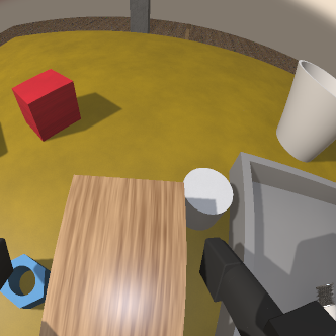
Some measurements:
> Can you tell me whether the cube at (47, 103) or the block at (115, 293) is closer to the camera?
The block.
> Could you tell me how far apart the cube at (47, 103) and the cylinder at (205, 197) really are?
Around 15.6 cm.
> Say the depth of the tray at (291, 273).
Around 14.1 cm.
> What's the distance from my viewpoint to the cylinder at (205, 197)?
Around 14.0 cm.
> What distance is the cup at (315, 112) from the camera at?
Around 17.5 cm.
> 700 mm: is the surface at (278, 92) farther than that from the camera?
No.
